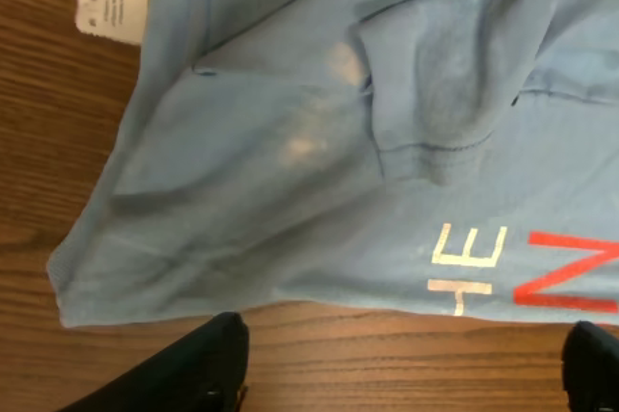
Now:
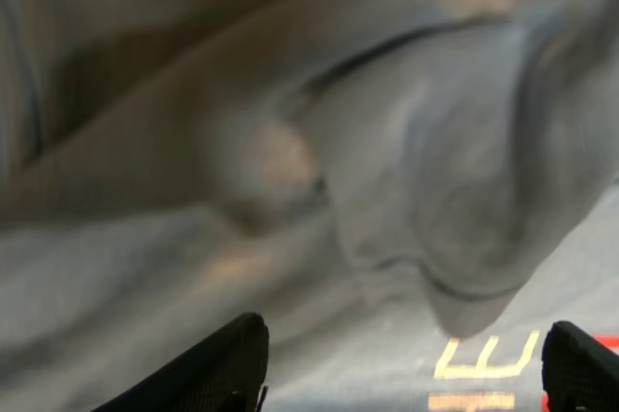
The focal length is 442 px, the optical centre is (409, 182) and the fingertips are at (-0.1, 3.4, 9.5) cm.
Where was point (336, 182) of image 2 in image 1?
[377, 79]
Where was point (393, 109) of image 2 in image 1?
[409, 35]
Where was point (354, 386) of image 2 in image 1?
[373, 264]
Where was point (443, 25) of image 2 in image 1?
out of view
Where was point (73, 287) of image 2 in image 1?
[206, 151]
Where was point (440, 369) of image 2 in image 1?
[436, 255]
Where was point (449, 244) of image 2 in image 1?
[440, 116]
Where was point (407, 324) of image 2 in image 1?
[413, 208]
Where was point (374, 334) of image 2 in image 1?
[390, 214]
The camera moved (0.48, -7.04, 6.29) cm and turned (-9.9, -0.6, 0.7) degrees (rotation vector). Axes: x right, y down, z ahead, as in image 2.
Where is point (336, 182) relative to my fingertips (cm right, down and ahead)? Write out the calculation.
Same point in image 1: (377, 79)
Lens distortion: small
Corrected for the turn = (377, 79) rotated by (9.9, 0.6, -0.7) degrees = (378, -5)
Shift in y = -5 − 182 = -187 px
Pixels from centre = -5 − 182 = -187 px
Depth = (focal length × move down − pixels from centre × move ahead) ÷ shift = (442 × (-7.04) − (-187) × 6.29) ÷ (-187) = (-3111.68 − (-1176.23)) ÷ (-187) = -1935.45 ÷ (-187) = 10.3 cm
Right of the camera = (x − centre x) × depth ÷ focal length = (336 − 409) × 10.3 ÷ 442 = -1.7 cm
Down from the camera = (y − centre y) × depth ÷ focal length = (182 − 182) × 10.3 ÷ 442 = 0.0 cm
From the fingertips = (right, down, depth) − fingertips = (-1.7, 0.0, 10.3) − (-0.1, 3.4, 9.5) = (-1.6, -3.4, 0.8) cm
Between the fingers? no
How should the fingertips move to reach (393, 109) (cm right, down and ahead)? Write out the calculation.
Same point in image 1: (409, 35)
Lens distortion: small
Corrected for the turn = (409, 35) rotated by (9.9, 0.6, -0.7) degrees = (411, -56)
Shift in y = -56 − 109 = -165 px
Pixels from centre = -56 − 182 = -238 px
Depth = (focal length × move down − pixels from centre × move ahead) ÷ shift = (442 × (-7.04) − (-238) × 6.29) ÷ (-165) = (-3111.68 − (-1497.02)) ÷ (-165) = -1614.66 ÷ (-165) = 9.8 cm
Right of the camera = (x − centre x) × depth ÷ focal length = (393 − 409) × 9.8 ÷ 442 = -0.4 cm
Down from the camera = (y − centre y) × depth ÷ focal length = (109 − 182) × 9.8 ÷ 442 = -1.6 cm
From the fingertips = (right, down, depth) − fingertips = (-0.4, -1.6, 9.8) − (-0.1, 3.4, 9.5) = (-0.3, -5.0, 0.3) cm
Between the fingers? no
